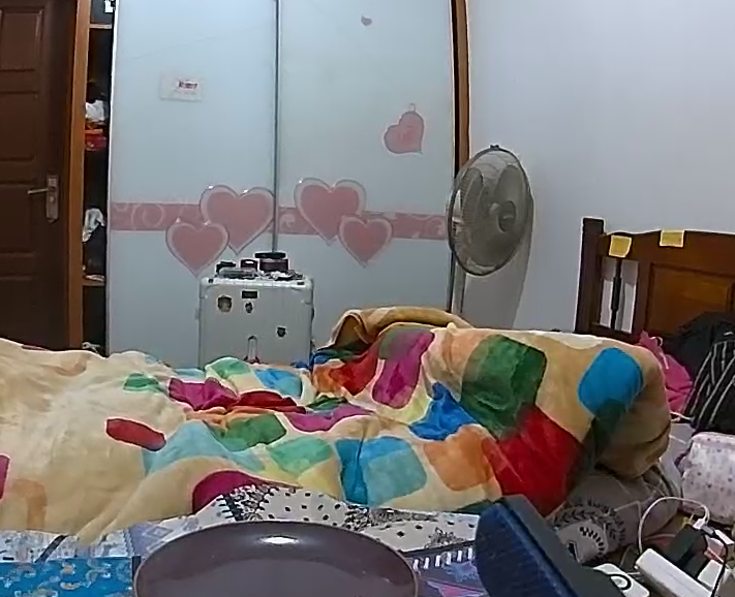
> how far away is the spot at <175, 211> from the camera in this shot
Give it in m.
2.16
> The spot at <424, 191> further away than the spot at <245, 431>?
Yes.
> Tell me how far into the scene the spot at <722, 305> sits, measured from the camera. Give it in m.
1.43
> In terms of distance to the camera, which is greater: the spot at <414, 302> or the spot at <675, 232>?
spot at <414, 302>
